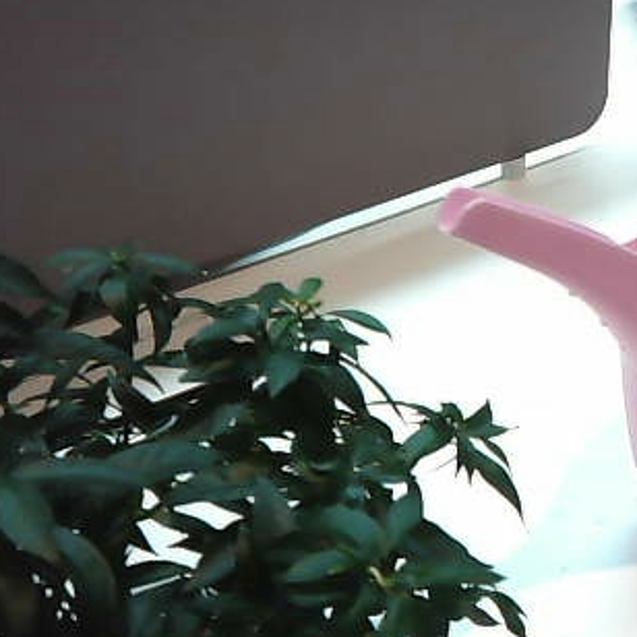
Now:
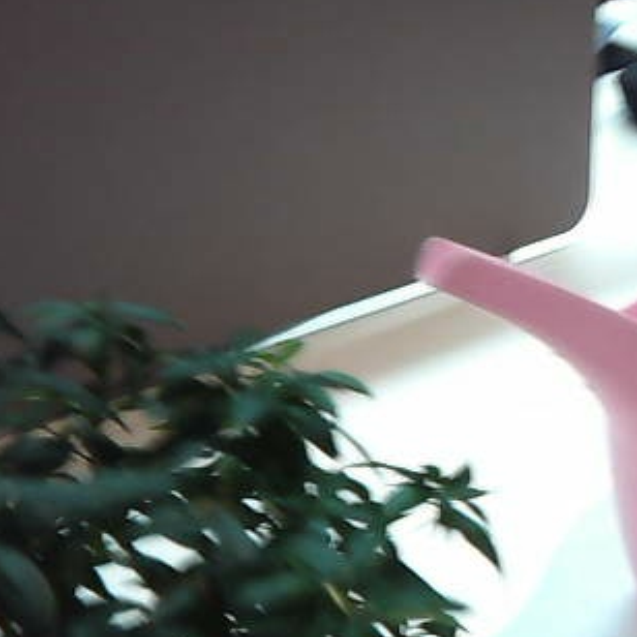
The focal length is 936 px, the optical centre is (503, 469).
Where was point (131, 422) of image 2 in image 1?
[162, 378]
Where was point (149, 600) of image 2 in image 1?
[194, 561]
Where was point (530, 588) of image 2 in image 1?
[545, 507]
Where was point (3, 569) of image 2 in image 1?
[65, 554]
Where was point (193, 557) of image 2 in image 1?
[231, 516]
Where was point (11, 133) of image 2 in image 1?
[10, 37]
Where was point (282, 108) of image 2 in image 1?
[287, 6]
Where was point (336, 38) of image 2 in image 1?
out of view
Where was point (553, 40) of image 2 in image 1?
out of view
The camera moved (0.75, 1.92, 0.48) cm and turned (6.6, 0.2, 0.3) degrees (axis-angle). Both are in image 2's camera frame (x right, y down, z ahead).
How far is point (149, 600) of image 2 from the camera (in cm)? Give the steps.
Same point in image 1: (194, 561)
Lens distortion: small
Corrected for the turn = (194, 561) rotated by (-6.6, -0.2, -0.3) degrees = (185, 673)
Shift in y = 673 - 600 = 73 px
Pixels from centre = 673 - 469 = 204 px
Depth = (focal length * move down - pixels from centre * move ahead) / shift = (936 * 1.92 - 204 * 0.48) / 73 = (1797.12 - 97.92) / 73 = 1699.2 / 73 = 23.3 cm
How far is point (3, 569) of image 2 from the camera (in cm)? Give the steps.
Same point in image 1: (65, 554)
Lens distortion: small
Corrected for the turn = (65, 554) rotated by (-6.6, -0.2, -0.3) degrees = (54, 667)
Shift in y = 667 - 569 = 98 px
Pixels from centre = 667 - 469 = 198 px
Depth = (focal length * move down - pixels from centre * move ahead) / shift = (936 * 1.92 - 198 * 0.48) / 98 = (1797.12 - 95.04) / 98 = 1702.08 / 98 = 17.4 cm
